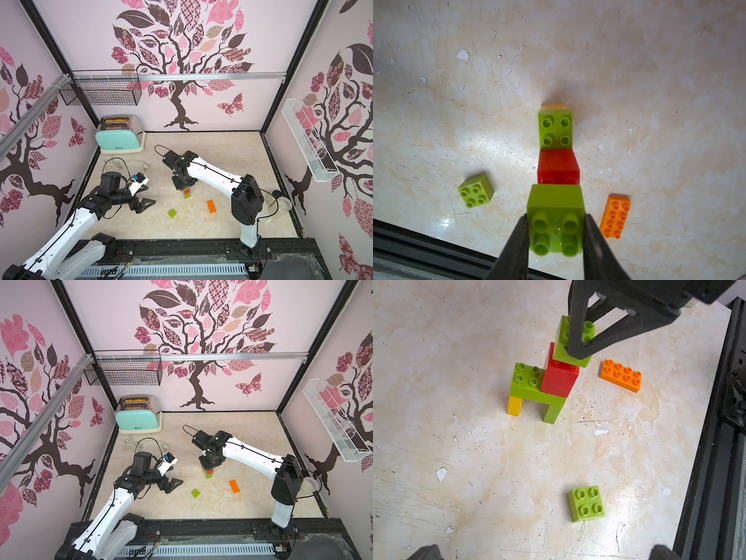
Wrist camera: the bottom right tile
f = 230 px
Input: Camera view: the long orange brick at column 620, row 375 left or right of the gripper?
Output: right
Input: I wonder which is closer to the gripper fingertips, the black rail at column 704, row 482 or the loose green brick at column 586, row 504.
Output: loose green brick
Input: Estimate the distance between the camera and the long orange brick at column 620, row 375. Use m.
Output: 0.345
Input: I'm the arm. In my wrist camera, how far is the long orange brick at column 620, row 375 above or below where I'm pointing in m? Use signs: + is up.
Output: +0.004
